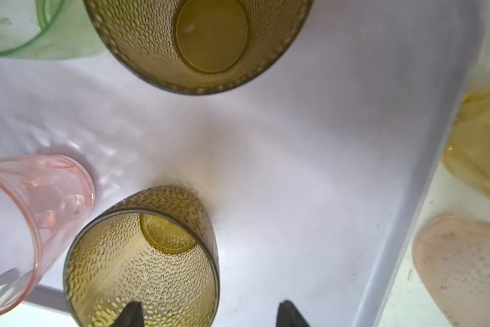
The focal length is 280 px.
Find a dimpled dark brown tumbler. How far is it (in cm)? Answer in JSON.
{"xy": [142, 277], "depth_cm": 17.6}
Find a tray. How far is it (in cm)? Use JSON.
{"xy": [350, 129], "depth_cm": 18.4}
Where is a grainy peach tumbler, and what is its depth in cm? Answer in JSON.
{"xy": [478, 277], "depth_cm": 14.2}
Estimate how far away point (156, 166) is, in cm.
19.6
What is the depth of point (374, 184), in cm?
18.9
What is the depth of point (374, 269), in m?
0.199
